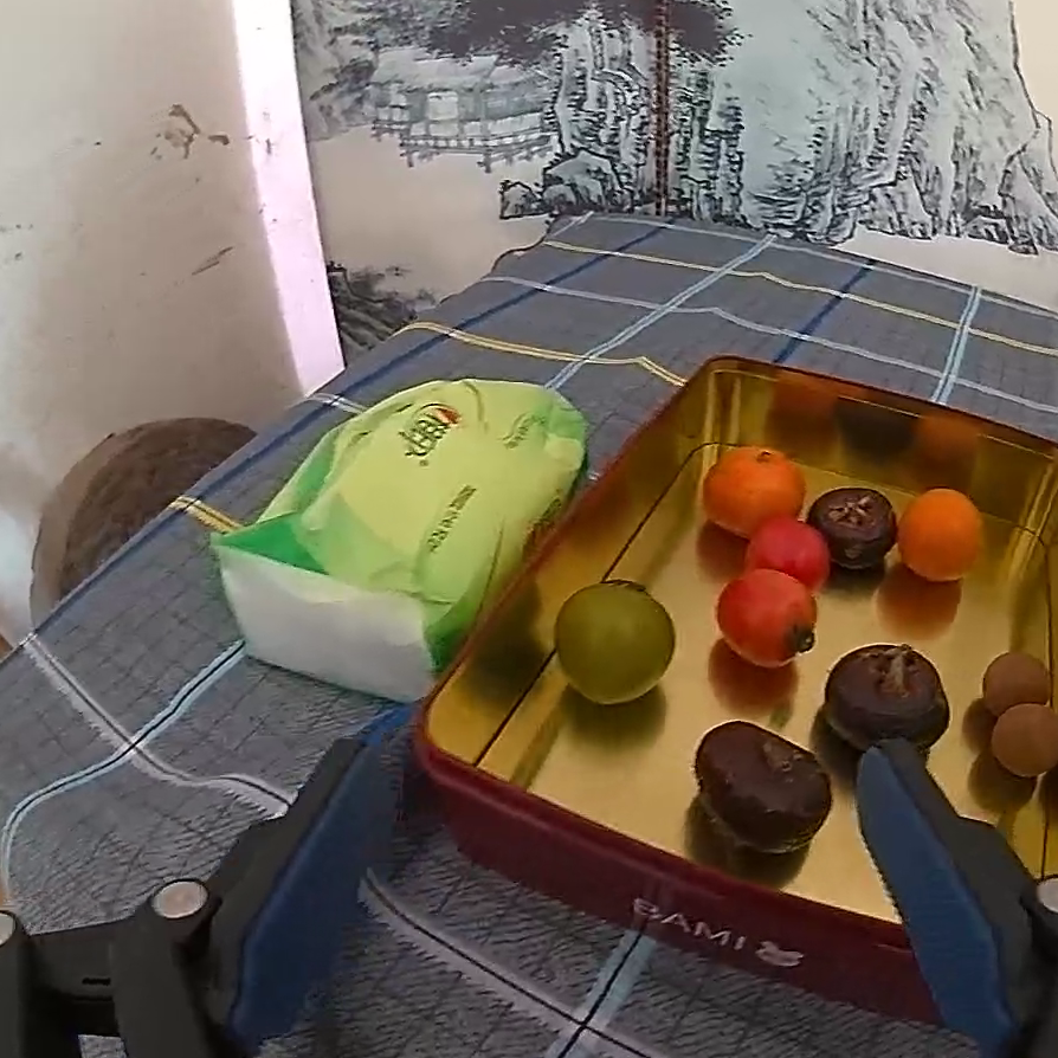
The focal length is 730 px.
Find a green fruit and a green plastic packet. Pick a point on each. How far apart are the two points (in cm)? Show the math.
Green fruit: at (611, 629), depth ≈ 21.6 cm
Green plastic packet: at (413, 511), depth ≈ 21.9 cm
Offset in the image plane ≈ 7.1 cm
Depth offset = 21.9 - 21.6 = 0.3 cm
Straight-line distance = √(offset in the image plane² + depth offset²) = √(7.1² + 0.3²) = 7.1 cm
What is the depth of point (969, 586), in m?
0.283
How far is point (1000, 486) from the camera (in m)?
0.301
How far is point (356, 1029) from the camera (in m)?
0.147
